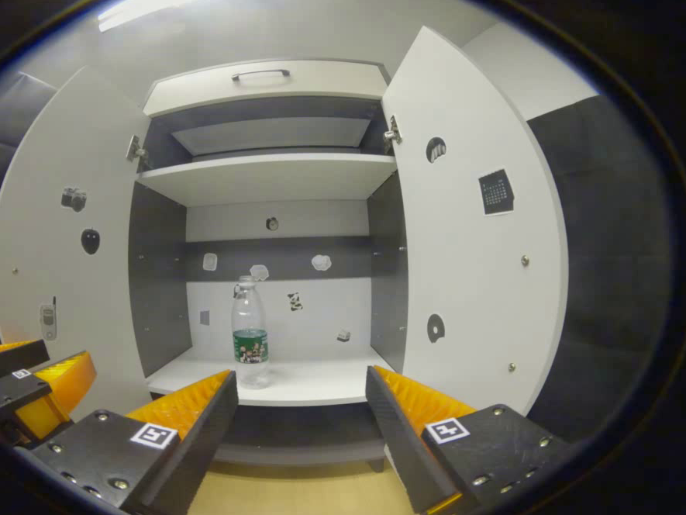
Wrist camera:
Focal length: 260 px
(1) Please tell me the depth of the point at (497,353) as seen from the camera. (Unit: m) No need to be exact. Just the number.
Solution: 0.18
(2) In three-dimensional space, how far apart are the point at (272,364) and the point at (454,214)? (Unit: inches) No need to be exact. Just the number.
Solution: 19
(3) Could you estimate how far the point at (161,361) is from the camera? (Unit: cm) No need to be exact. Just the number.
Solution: 37
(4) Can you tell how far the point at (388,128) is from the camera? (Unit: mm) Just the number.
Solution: 406
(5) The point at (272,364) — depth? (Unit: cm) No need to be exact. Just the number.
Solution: 47
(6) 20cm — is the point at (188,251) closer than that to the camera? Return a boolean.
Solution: False
